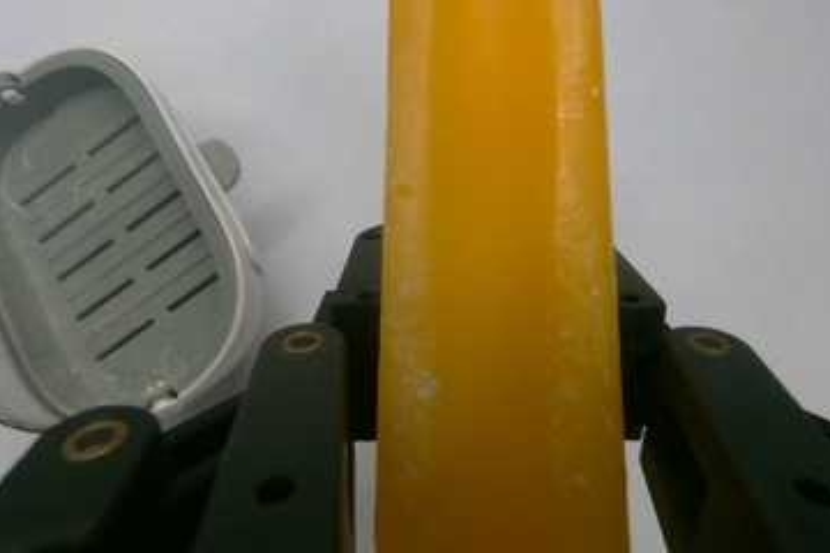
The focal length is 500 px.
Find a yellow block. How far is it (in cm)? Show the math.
Position in the image: (501, 457)
Edge pixels: (383, 276), (614, 276)
Apparent span = 614 - 383 = 231 px
Actual span ≈ 3.4 cm
Distance from the camera = focal length × actual span / apparent span = 500 × 3.4 / 231 = 7.4 cm
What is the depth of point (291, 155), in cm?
22.2
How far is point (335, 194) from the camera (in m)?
0.219
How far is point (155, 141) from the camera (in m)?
0.161
